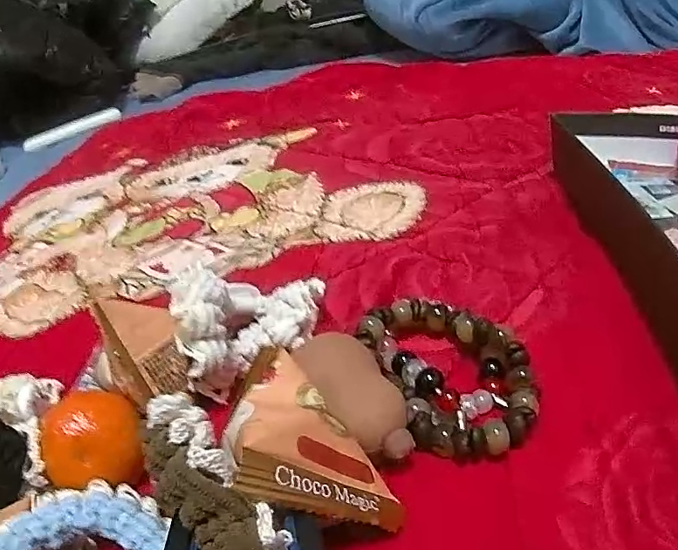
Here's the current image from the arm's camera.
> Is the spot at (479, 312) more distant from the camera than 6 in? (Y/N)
Y.
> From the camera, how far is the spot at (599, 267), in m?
Approx. 0.238 m.
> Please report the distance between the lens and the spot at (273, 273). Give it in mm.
Approx. 268 mm.
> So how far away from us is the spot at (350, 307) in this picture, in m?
Approx. 0.233 m.
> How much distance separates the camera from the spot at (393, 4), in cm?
Approx. 73.3 cm.
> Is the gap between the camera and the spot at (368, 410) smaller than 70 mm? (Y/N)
N.
